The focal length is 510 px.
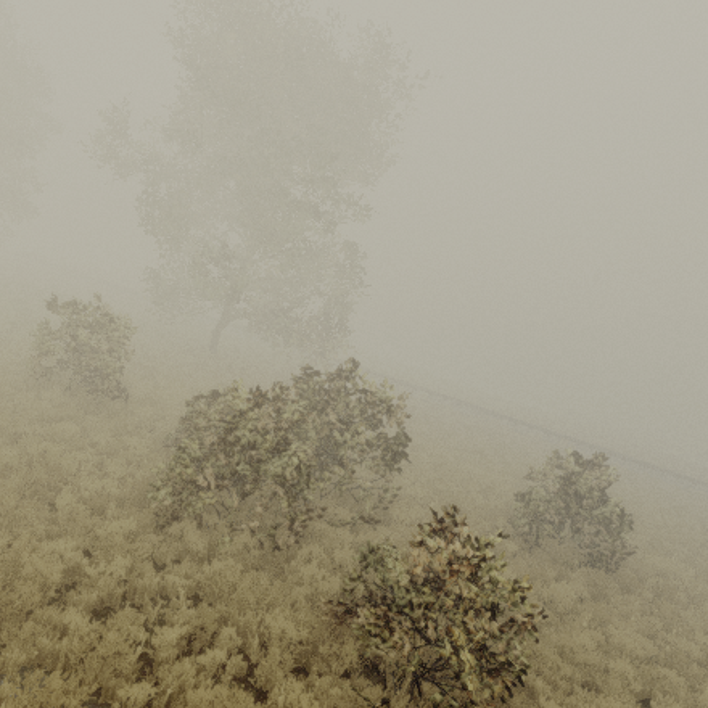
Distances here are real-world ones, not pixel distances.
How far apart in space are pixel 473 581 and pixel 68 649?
4832 mm

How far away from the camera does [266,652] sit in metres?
6.89

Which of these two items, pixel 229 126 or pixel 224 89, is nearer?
pixel 224 89

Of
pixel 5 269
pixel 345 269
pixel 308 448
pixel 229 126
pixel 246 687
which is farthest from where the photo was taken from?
pixel 5 269

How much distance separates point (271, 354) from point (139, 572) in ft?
97.5

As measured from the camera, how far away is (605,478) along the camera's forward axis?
46.5 feet

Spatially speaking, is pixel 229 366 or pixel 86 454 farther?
pixel 229 366

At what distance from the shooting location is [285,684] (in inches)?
253

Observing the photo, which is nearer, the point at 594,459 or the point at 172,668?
the point at 172,668

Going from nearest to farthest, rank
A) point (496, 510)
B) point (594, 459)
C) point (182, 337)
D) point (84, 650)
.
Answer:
point (84, 650) → point (594, 459) → point (496, 510) → point (182, 337)

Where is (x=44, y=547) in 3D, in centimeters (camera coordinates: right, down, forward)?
(-425, 266, 699)

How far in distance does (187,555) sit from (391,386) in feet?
19.0

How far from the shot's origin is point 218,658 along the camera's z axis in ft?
20.7

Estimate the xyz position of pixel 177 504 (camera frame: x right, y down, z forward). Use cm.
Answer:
(-332, 283, 965)

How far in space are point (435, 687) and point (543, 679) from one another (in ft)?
7.04

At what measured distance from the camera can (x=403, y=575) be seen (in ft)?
21.7

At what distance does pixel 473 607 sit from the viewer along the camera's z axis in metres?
6.26

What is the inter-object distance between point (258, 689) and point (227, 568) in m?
1.76

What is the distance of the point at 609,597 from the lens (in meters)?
12.4

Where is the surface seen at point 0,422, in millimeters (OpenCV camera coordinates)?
(-7395, 1431, 10611)

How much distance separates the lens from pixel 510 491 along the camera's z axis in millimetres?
18604

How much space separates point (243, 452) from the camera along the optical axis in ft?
30.8
